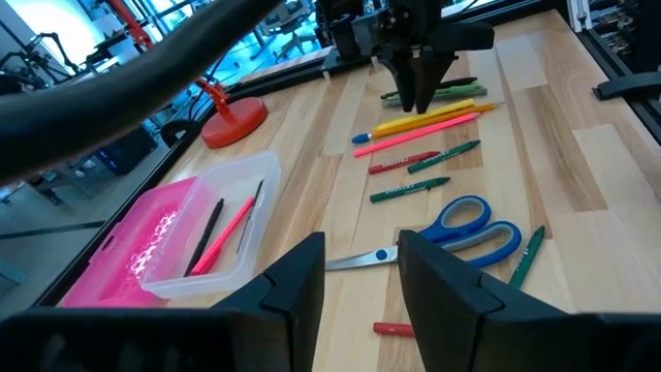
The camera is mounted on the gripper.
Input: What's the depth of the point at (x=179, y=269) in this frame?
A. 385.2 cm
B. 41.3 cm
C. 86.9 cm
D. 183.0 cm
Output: B
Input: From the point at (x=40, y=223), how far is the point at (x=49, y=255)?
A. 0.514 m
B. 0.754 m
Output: B
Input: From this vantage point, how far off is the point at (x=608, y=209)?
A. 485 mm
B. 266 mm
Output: B
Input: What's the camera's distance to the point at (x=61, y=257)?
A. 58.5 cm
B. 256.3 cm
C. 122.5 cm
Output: B
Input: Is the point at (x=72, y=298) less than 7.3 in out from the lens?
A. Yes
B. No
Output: B
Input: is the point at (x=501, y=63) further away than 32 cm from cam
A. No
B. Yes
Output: B
